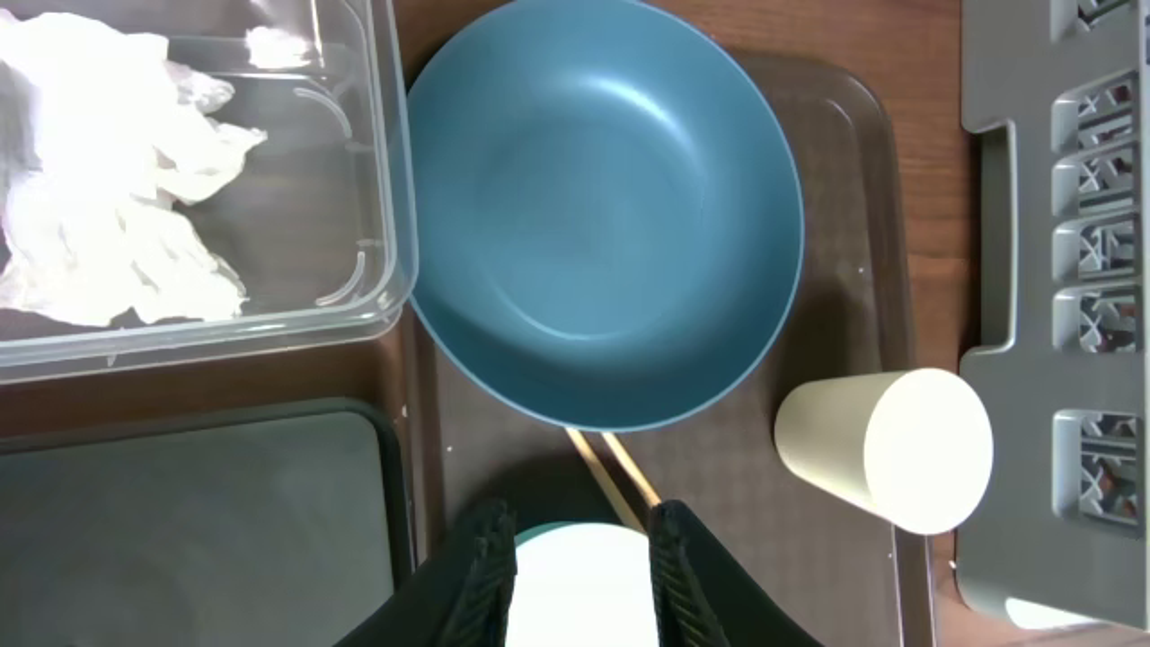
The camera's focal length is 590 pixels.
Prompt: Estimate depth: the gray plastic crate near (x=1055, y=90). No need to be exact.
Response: 347 mm

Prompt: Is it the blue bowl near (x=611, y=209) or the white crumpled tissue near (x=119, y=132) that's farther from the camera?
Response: the blue bowl

